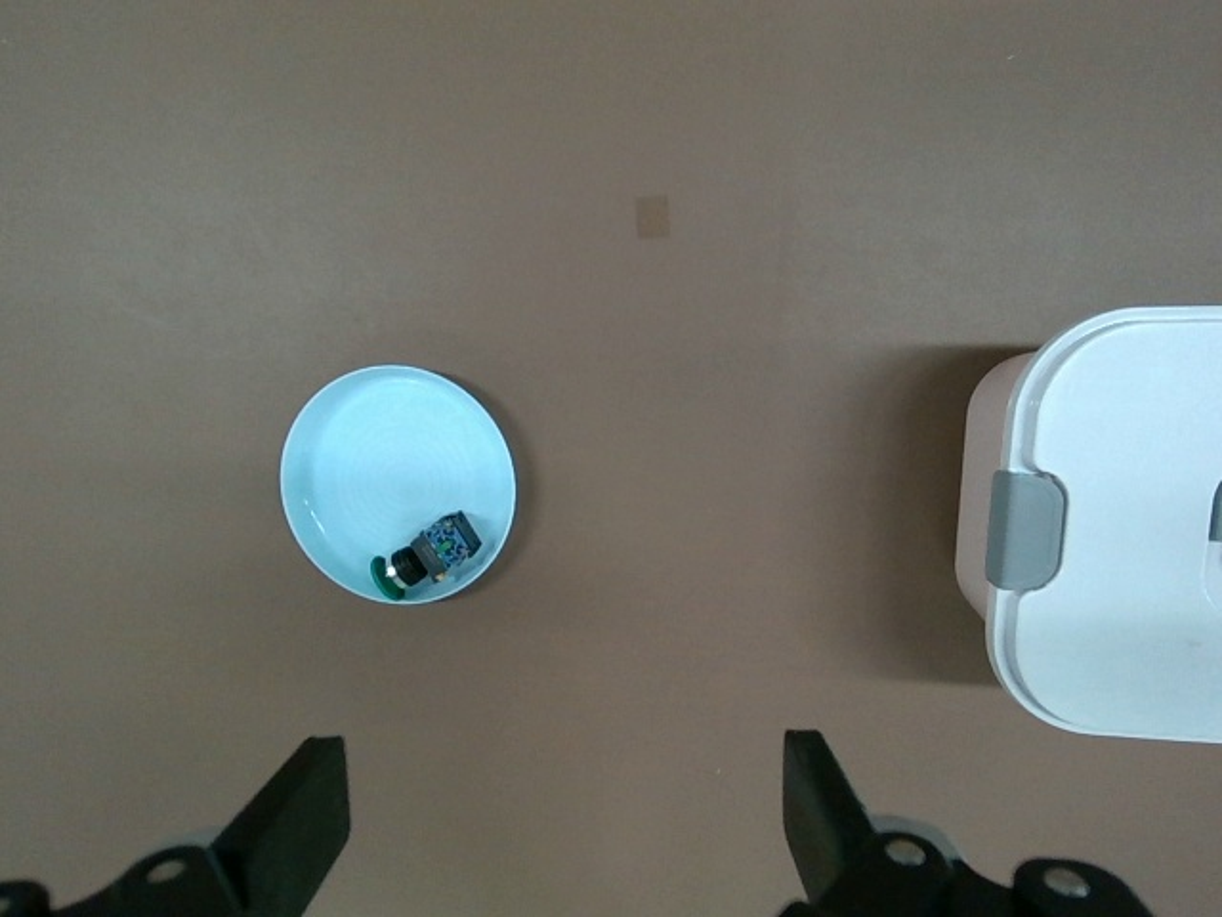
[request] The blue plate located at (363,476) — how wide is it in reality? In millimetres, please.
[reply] Around 184 millimetres
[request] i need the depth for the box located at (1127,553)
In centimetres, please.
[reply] Around 39.0 centimetres
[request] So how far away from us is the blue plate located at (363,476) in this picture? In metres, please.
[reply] Around 0.576 metres
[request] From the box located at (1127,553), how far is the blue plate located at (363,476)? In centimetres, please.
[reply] Around 50.6 centimetres
